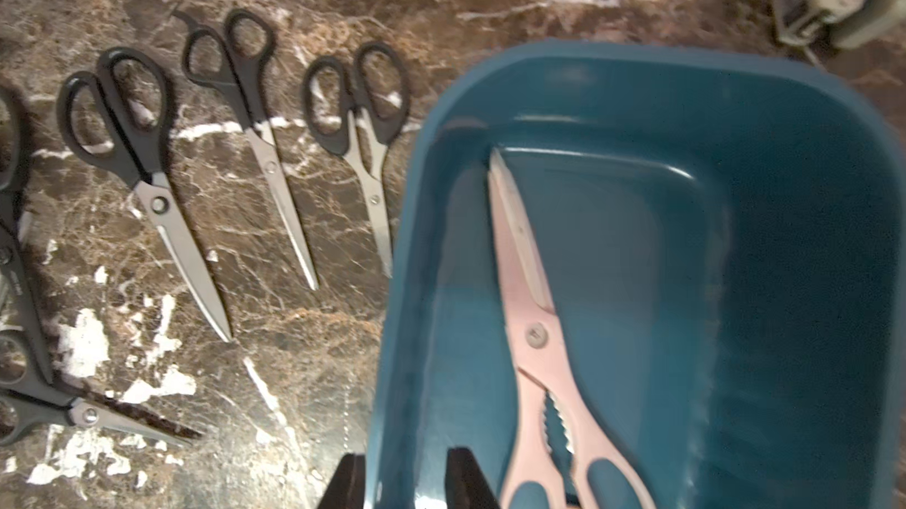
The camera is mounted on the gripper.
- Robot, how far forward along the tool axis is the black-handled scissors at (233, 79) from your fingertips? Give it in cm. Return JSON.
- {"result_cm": 16.9}
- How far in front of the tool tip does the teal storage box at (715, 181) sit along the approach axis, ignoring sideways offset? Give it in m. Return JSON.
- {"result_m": 0.116}
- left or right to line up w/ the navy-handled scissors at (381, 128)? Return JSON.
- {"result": "left"}
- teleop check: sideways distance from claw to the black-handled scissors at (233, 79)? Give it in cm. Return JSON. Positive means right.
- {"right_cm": -9.9}
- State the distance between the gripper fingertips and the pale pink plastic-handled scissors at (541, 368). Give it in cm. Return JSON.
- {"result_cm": 11.0}
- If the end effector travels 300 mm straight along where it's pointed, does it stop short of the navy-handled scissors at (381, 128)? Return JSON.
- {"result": false}
